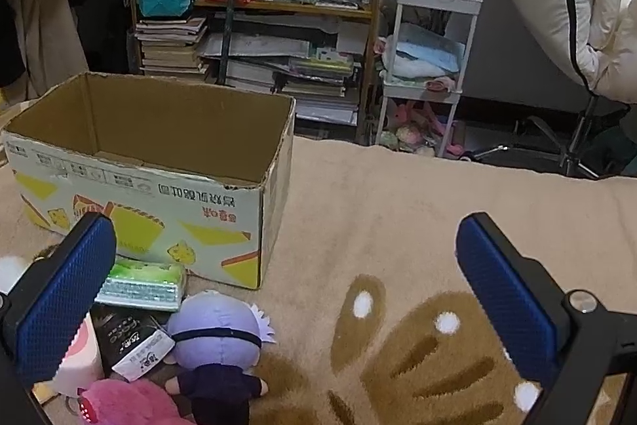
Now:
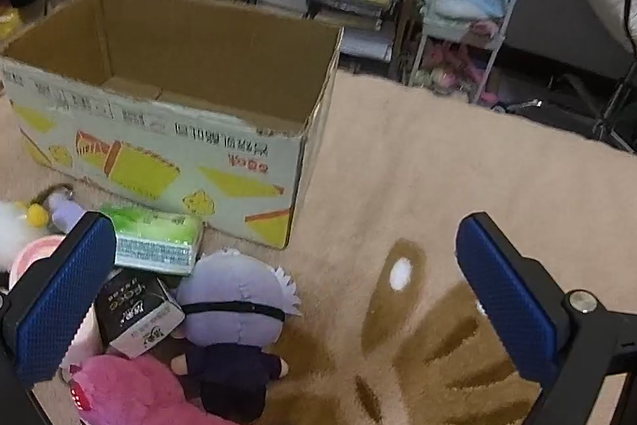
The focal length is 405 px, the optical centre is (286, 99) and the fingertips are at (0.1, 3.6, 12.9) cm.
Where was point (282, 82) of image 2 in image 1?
[245, 147]
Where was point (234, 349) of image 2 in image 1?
[218, 369]
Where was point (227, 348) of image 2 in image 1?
[212, 369]
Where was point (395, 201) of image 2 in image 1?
[355, 245]
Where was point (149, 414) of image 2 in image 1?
[148, 424]
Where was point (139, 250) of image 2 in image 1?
[133, 291]
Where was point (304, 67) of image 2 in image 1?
[263, 132]
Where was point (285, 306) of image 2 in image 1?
[260, 334]
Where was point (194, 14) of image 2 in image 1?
[170, 92]
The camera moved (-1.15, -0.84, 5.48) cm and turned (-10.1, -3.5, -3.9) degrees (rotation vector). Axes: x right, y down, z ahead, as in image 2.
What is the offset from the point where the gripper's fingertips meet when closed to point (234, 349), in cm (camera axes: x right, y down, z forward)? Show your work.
Match in image 1: (218, 369)
Lens distortion: too large to triangulate
Depth ≈ 19.8 cm
Right of the camera ≈ -3.0 cm
Down from the camera ≈ 14.3 cm
Offset = (right, down, depth) - fingertips = (-3.0, 14.3, 19.8) - (0.1, 3.6, 12.9) = (-3.1, 10.7, 6.9) cm
Is that point where the fingertips would close? no
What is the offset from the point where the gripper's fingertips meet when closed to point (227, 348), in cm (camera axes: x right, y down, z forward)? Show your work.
Match in image 1: (212, 369)
Lens distortion: too large to triangulate
Depth ≈ 19.7 cm
Right of the camera ≈ -3.4 cm
Down from the camera ≈ 14.2 cm
Offset = (right, down, depth) - fingertips = (-3.4, 14.2, 19.7) - (0.1, 3.6, 12.9) = (-3.5, 10.6, 6.8) cm
Is that point where the fingertips would close? no
